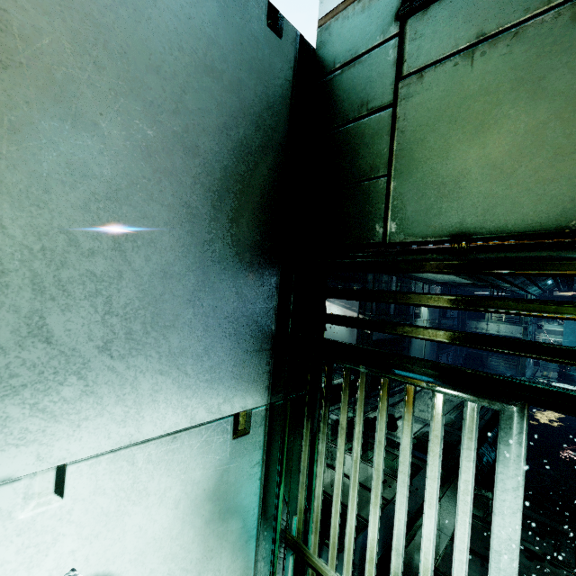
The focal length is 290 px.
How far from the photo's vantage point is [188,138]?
5.07 feet

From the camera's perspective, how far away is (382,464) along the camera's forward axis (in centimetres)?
174

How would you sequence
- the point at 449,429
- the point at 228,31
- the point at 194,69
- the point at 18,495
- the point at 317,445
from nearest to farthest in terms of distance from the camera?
the point at 18,495
the point at 194,69
the point at 228,31
the point at 317,445
the point at 449,429

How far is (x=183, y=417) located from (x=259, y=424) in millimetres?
606

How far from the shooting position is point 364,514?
454 cm

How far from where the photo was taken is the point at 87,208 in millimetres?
1243

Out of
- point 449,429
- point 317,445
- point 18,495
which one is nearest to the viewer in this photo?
point 18,495

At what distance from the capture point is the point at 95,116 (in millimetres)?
1248

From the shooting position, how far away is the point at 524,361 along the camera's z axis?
15148mm

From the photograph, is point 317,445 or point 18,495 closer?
point 18,495

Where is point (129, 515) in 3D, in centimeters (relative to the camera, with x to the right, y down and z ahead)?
(-79, 113, 143)

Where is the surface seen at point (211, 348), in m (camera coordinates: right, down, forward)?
(-0.46, 0.36, 1.71)

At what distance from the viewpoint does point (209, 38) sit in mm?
1602

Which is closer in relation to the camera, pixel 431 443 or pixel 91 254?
pixel 91 254

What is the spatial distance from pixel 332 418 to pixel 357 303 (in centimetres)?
392

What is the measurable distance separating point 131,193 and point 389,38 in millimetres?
1812

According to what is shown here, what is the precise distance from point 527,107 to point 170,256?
1820 millimetres

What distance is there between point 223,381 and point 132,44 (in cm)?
179

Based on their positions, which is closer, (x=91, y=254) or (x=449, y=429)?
(x=91, y=254)

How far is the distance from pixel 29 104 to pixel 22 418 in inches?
47.6

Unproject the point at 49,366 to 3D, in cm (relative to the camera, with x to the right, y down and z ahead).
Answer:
(-97, 32, 118)

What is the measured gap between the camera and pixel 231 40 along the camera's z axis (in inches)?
67.1

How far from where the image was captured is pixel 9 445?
110 centimetres
